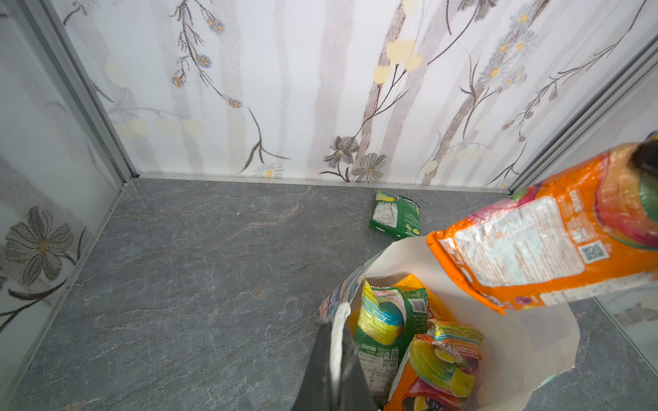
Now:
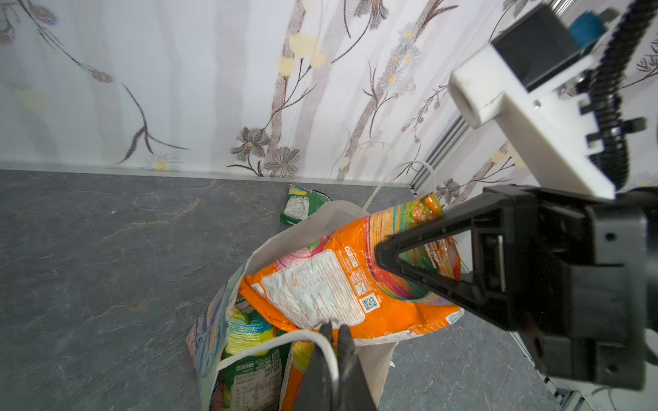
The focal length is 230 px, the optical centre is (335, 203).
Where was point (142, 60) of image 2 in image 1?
[263, 86]
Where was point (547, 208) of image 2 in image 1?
moved
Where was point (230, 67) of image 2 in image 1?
[330, 82]
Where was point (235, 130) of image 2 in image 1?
[329, 140]
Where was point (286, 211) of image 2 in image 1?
[375, 217]
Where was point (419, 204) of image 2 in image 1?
moved
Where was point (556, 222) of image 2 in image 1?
moved
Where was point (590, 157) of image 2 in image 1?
out of view
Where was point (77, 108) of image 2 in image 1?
[217, 130]
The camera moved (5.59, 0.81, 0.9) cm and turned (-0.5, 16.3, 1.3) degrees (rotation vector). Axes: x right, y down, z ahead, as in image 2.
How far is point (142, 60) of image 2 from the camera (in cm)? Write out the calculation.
Match in image 1: (263, 86)
Lens distortion: small, but non-square pixels can throw off triangulation
Depth ≈ 39.5 cm
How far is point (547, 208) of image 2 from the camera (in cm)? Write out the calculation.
Match in image 1: it moved, so can't triangulate
Depth ≈ 10.1 cm
